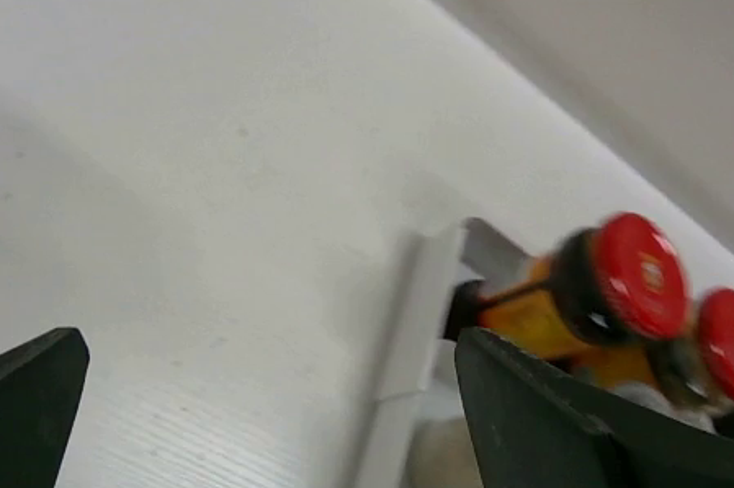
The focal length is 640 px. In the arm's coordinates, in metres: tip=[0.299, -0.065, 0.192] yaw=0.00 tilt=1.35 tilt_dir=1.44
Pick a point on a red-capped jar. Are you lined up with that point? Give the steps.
Red-capped jar: at (607, 288)
Spot straight below the gripper: (81, 451)
Offset right in the picture: about 0.204 m
Offset up in the picture: about 0.073 m
Picture right, in the arm's axes = (cos(yaw), sin(yaw)) = (cos(0.00), sin(0.00)) = (1.000, 0.000)
Picture up, in the arm's axes = (-sin(yaw), cos(yaw)) = (0.000, 1.000)
Move = offset right * picture right + offset up * picture up = 0.204 * (1.000, 0.000) + 0.073 * (0.000, 1.000) = (0.204, 0.073) m
Target = tip + move = (0.299, -0.065) + (0.204, 0.073) = (0.503, 0.008) m
Distance to move = sqrt(0.204^2 + 0.073^2) = 0.217 m
Lined up (within 0.02 m)? 0.217 >= 0.02, so no
